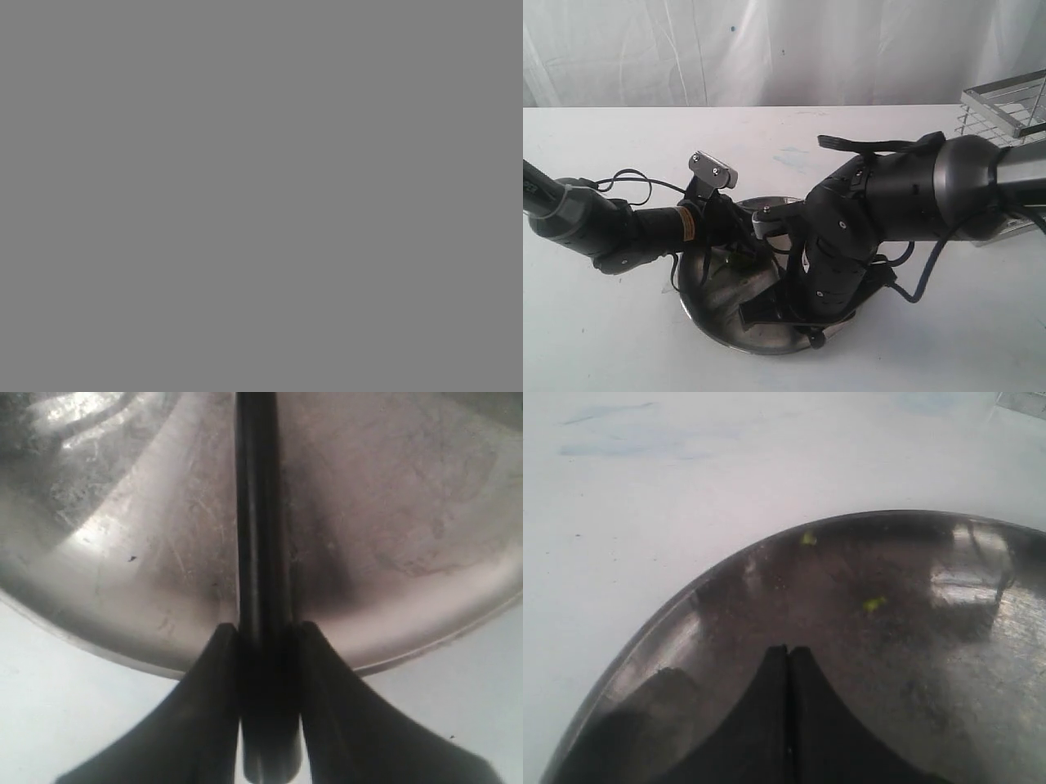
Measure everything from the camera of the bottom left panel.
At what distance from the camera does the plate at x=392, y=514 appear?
~14.0 cm.
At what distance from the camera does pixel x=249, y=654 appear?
~11.4 cm.
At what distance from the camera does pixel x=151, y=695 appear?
~15.9 cm.
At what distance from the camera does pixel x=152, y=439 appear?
~13.6 cm.
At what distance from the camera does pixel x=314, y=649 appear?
~10.2 cm.
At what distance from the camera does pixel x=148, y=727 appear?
~7.2 cm.
